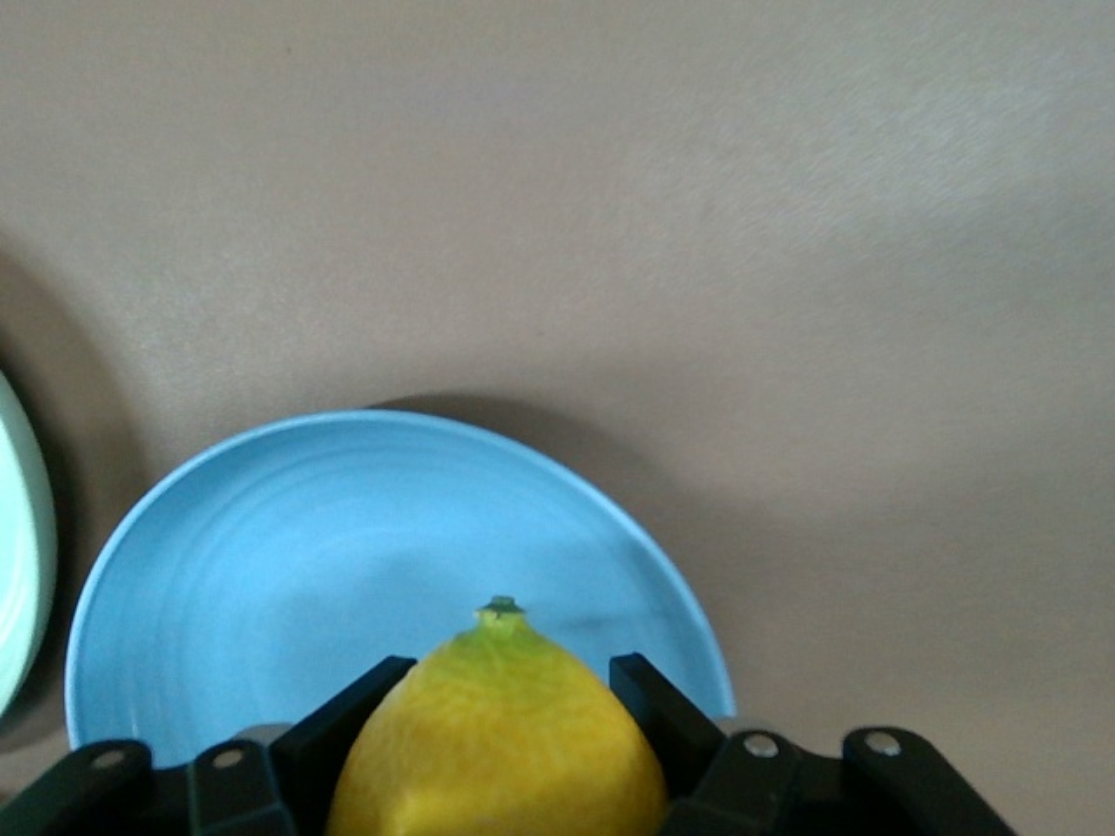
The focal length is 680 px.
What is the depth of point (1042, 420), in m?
0.184
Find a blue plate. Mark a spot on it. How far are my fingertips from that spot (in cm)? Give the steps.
Where the fingertips would meet: pixel (517, 666), depth ≈ 16.4 cm
Blue plate: pixel (323, 544), depth ≈ 20.7 cm
Forward = object depth - fingertip depth = 20.7 - 16.4 = 4.3 cm
Right of the fingertips ≈ -6.2 cm
Down from the fingertips ≈ -2.2 cm
Straight-line distance = sqrt(forward^2 + right^2 + down^2) = sqrt(4.3^2 + (-6.2)^2 + (-2.2)^2) = 7.9 cm
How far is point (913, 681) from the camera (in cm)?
20.1
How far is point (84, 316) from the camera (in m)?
0.206
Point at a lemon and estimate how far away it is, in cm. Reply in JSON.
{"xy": [500, 739], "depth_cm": 10.2}
